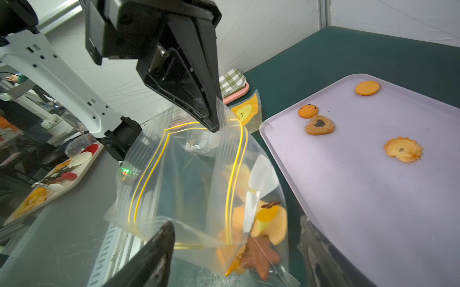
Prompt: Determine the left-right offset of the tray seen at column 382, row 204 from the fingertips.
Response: 7.6 inches to the right

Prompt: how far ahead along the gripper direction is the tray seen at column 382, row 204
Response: 3.7 inches

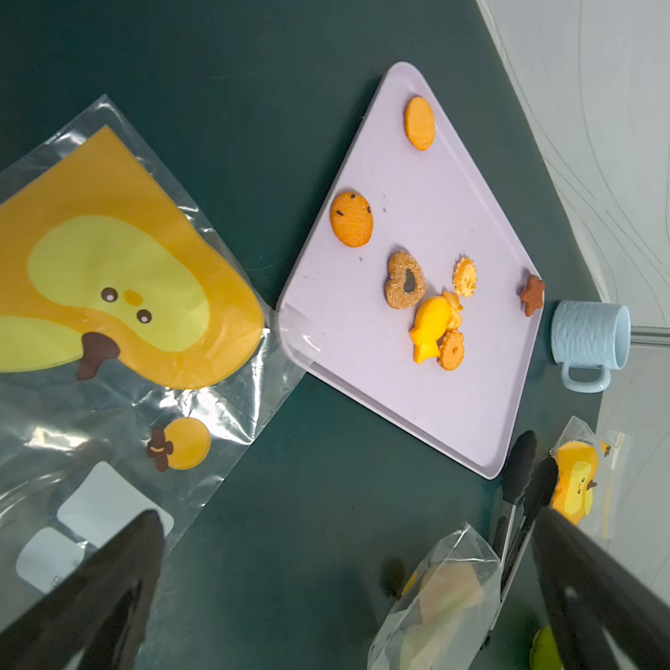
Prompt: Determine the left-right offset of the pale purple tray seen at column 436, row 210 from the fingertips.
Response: 3.5 inches to the right

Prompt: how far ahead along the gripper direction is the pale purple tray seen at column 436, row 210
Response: 12.6 inches

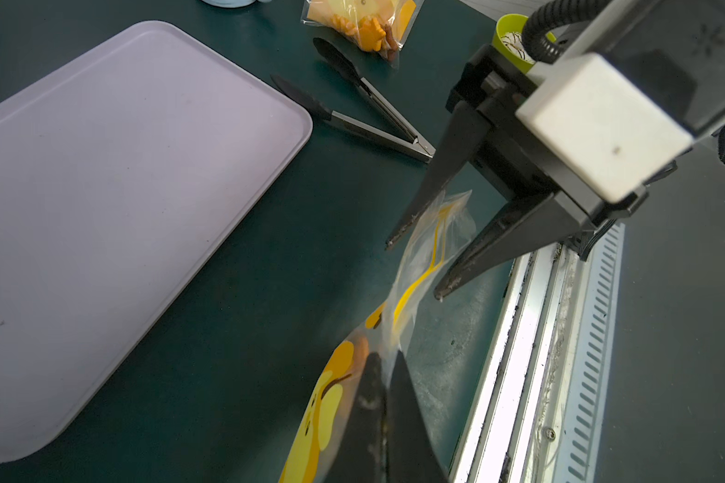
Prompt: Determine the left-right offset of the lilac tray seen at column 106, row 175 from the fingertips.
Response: 11.3 inches to the left

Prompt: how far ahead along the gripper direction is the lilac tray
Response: 9.2 inches

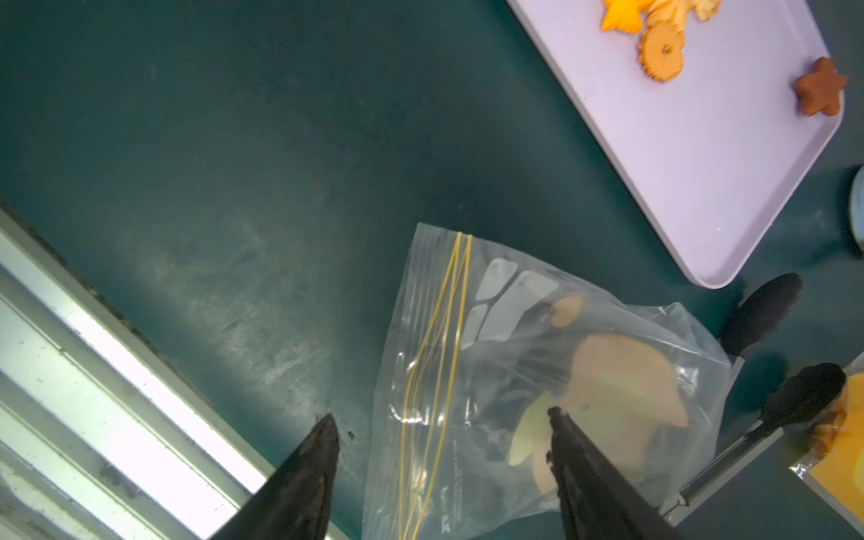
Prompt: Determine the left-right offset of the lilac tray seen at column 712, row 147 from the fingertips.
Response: 9.3 inches to the right

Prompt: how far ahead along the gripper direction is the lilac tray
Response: 8.7 inches

